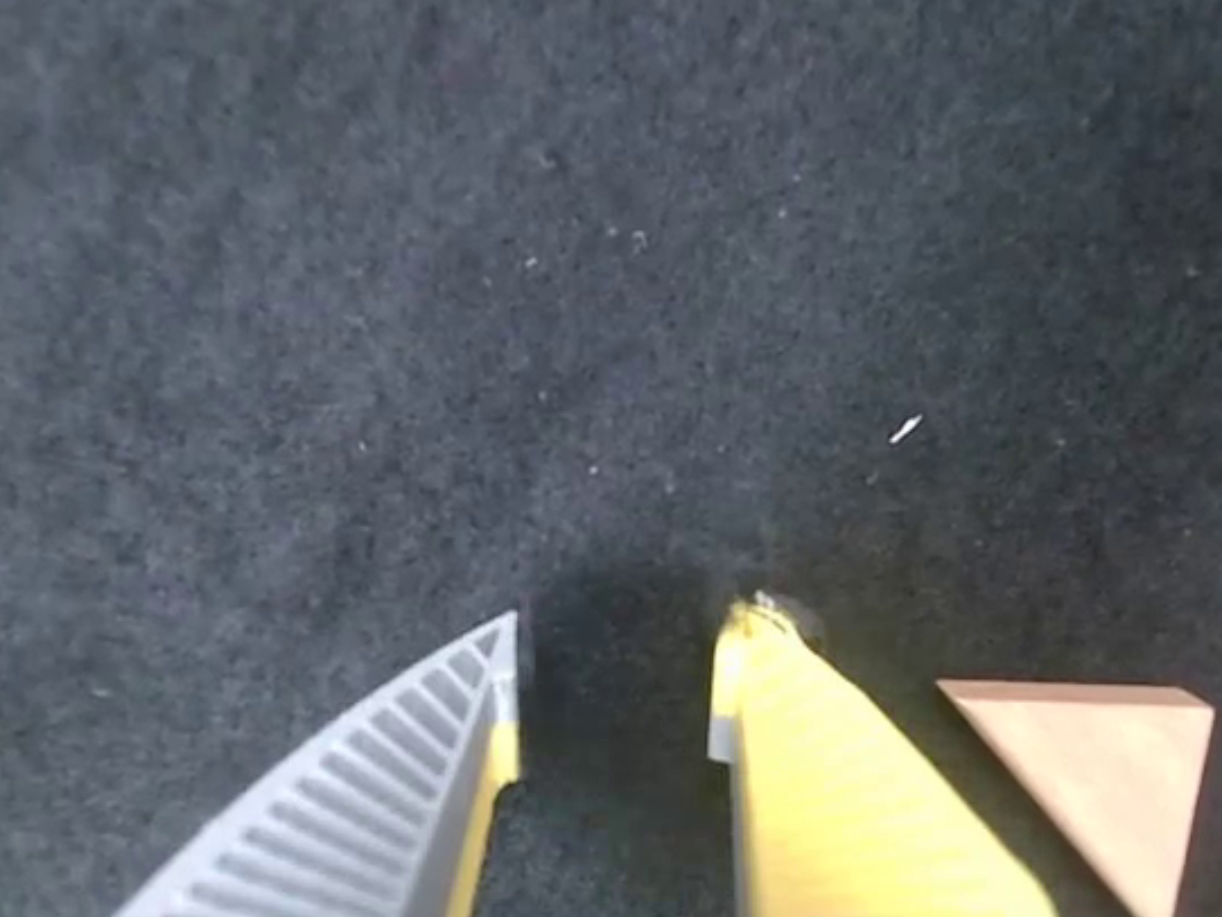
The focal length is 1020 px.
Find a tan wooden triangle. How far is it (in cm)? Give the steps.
Position in the image: (1105, 775)
Edges: (1049, 815), (1192, 694)
Size in the image = √((1192 - 1049)² + (815 - 694)²) = 187 px
Actual size ≈ 2.4 cm
Distance = focal length × actual size / size in the image = 1020 × 2.4 / 187 = 13.1 cm
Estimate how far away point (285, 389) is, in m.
0.122
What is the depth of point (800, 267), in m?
0.122
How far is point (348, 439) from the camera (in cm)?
12.3
